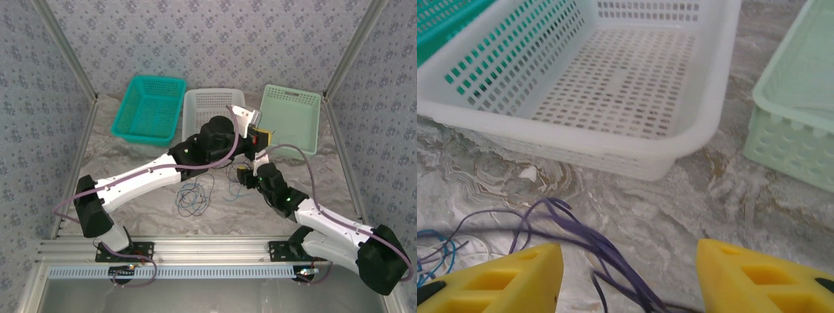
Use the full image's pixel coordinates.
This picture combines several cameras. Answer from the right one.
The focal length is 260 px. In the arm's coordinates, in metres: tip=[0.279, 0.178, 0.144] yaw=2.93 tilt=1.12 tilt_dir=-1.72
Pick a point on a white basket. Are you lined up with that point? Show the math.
White basket: at (579, 146)
Where the gripper would land, going straight down: (651, 306)
Offset right in the picture ≈ -0.032 m
Offset up in the picture ≈ 0.072 m
Picture right, in the arm's axes = (cos(yaw), sin(yaw)) = (cos(2.93), sin(2.93)) = (-0.978, 0.210)
Picture up, in the arm's axes = (-sin(yaw), cos(yaw)) = (-0.210, -0.978)
Move = offset right × picture right + offset up × picture up = -0.032 × (-0.978, 0.210) + 0.072 × (-0.210, -0.978) = (0.016, -0.077) m
New position = tip + move = (0.279, 0.178) + (0.016, -0.077) = (0.295, 0.101) m
Distance to move = √(0.016² + (-0.077)²) = 0.079 m
Lined up (within 0.02 m)? 0.079 ≥ 0.02, so no
